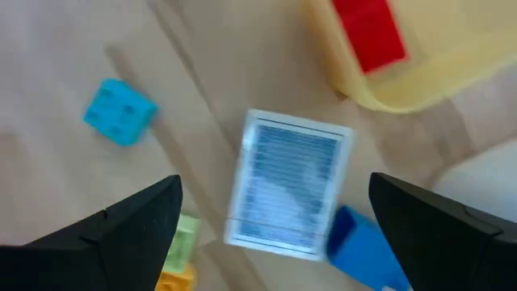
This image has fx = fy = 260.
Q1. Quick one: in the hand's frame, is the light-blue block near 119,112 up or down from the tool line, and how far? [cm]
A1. 1.6cm up

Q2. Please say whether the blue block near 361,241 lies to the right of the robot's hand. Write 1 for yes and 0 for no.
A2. 1

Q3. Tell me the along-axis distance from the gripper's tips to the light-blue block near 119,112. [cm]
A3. approx. 6.5cm

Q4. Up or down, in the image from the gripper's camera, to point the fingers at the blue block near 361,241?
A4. down

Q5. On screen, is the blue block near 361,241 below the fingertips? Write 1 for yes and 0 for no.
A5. 1

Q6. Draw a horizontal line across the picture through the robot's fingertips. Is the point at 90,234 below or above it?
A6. below

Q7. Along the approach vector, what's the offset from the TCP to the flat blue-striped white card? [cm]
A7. approx. 5.4cm

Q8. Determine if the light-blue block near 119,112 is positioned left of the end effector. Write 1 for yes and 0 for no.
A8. 1

